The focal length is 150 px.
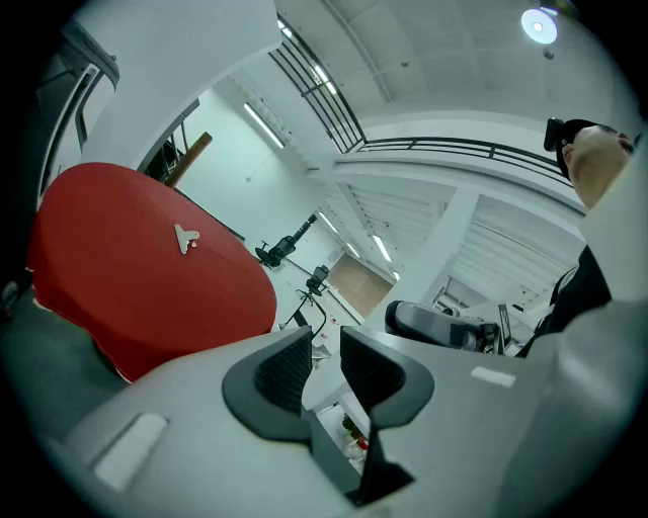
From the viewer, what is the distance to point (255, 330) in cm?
41.5

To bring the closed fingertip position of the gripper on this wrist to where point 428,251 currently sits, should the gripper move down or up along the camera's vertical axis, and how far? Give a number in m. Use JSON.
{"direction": "up", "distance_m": 0.080}

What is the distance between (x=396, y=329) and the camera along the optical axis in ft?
0.374

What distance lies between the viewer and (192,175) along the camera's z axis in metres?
2.534

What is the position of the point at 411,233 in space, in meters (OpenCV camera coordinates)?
(1.815, -0.457, 2.990)

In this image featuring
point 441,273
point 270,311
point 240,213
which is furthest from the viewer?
point 240,213

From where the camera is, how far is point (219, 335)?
0.968 ft

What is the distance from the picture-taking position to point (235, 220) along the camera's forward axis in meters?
3.544

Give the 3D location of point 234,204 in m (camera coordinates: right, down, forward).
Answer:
(-2.276, -1.239, 3.372)

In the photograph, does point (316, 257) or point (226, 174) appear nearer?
point (226, 174)

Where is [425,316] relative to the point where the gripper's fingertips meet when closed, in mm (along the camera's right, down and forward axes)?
(77, -1, 2)

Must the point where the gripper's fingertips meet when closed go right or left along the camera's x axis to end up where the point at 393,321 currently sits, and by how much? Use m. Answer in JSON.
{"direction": "right", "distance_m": 0.048}

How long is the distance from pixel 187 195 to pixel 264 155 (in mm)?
2059

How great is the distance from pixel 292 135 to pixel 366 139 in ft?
5.741

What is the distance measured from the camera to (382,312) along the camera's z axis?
3.533 ft

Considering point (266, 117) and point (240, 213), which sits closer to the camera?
point (266, 117)

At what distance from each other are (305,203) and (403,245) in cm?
301.2

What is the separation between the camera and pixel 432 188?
4.759ft

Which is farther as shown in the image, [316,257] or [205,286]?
[316,257]

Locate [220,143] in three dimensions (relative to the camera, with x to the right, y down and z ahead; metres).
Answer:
(-2.363, -2.497, 2.554)

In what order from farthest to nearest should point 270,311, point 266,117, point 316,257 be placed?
1. point 316,257
2. point 266,117
3. point 270,311

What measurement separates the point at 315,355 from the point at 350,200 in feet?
10.955

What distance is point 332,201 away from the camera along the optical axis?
15.668 ft

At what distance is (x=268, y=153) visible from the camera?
10.652ft

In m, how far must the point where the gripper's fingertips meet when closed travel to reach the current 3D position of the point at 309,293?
4.877

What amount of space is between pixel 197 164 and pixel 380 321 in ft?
14.214

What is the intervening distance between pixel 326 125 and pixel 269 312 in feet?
11.674
